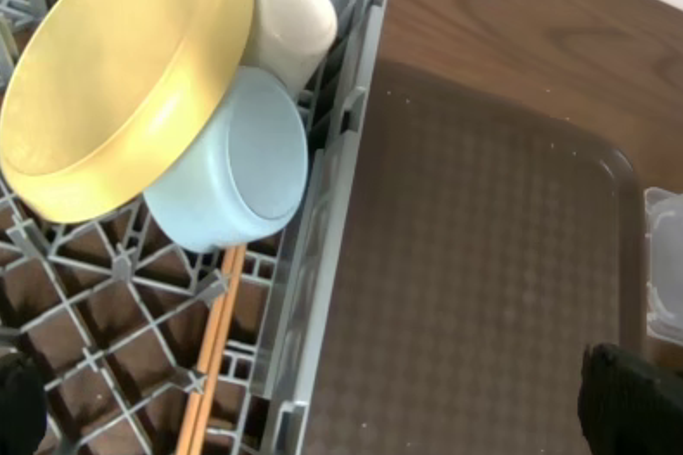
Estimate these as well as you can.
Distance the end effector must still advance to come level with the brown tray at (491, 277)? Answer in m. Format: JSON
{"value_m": 0.304}
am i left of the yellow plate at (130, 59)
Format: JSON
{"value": false}
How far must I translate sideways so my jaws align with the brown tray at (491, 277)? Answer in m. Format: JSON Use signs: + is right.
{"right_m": 0.151}
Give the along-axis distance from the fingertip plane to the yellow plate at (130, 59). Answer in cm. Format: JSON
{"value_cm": 20.1}
